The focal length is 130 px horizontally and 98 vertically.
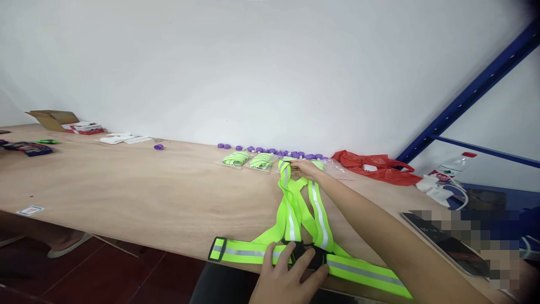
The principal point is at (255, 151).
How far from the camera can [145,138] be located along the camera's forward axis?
33.92 inches

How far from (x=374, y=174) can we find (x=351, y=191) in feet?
1.516

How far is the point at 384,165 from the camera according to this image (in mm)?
674

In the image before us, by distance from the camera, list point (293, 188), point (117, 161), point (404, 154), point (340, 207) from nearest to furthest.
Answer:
point (340, 207), point (293, 188), point (117, 161), point (404, 154)

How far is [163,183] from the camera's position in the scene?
46.8cm

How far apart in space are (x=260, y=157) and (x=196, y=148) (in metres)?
0.384

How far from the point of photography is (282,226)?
334mm

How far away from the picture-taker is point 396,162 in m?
0.677

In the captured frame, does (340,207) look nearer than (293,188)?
Yes

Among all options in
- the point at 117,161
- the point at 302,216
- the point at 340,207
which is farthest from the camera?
the point at 117,161

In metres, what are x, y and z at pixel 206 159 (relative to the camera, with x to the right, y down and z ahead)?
(-0.238, 0.053, 0.630)

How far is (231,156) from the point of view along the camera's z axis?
0.623 metres

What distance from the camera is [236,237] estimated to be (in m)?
0.305

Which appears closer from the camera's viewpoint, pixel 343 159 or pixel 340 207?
pixel 340 207

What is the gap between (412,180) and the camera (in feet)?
1.910

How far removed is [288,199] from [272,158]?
0.281m

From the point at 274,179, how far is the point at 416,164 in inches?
29.78

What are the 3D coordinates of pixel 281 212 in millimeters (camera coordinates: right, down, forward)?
(72, 229, 369)

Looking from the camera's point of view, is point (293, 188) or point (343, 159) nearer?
point (293, 188)

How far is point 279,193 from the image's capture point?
44.9 cm

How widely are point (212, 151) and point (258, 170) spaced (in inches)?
12.49

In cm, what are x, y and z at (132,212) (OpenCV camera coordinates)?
(-32.9, 22.0, 34.9)

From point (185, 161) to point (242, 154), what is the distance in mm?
269
